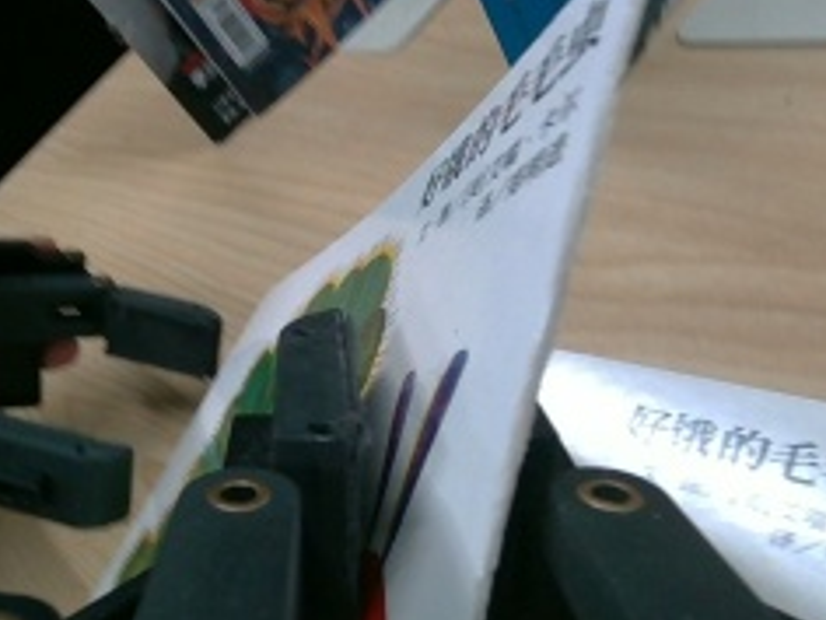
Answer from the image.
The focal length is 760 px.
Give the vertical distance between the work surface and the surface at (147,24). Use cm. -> 6.5 centimetres
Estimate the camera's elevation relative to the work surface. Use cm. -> 16.4 centimetres
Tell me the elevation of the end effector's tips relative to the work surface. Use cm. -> 8.6 centimetres
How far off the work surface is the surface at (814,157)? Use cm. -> 0.0 centimetres
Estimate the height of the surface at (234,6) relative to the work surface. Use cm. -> 4.5 centimetres
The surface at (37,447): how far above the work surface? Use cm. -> 7.2 centimetres
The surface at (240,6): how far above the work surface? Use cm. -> 4.3 centimetres
